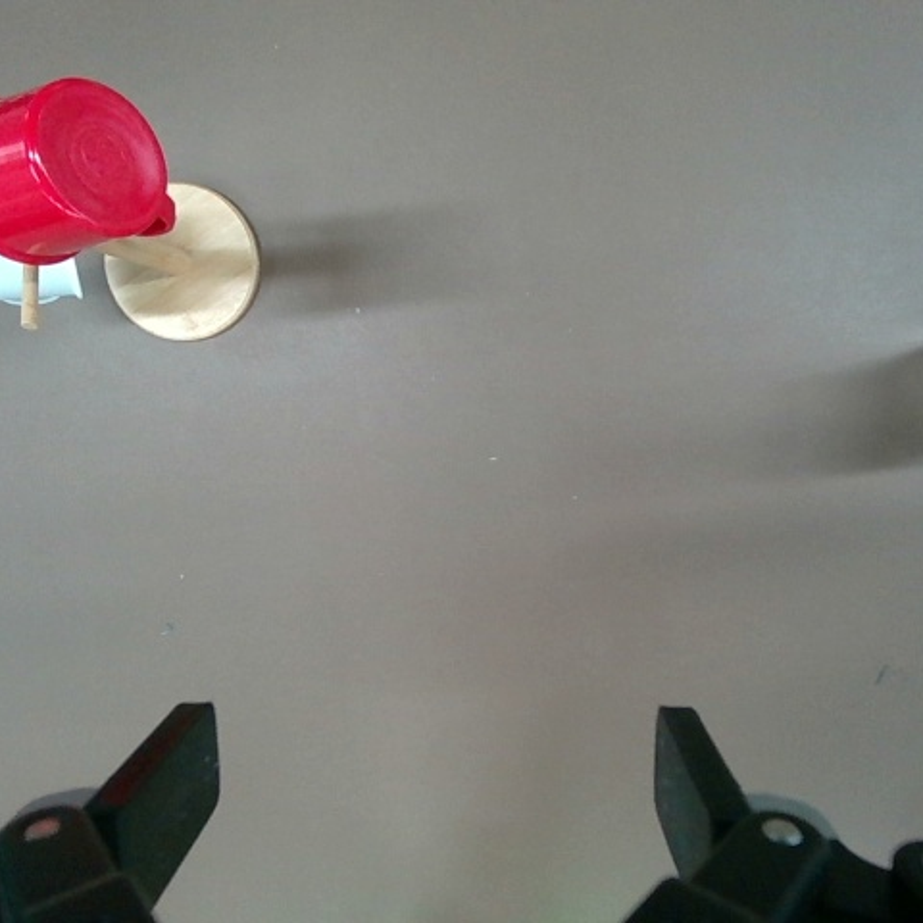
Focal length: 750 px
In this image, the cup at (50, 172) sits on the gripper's left.
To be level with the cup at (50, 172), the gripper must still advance 16.1 centimetres.
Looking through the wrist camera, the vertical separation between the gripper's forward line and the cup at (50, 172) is 17.4 centimetres up.
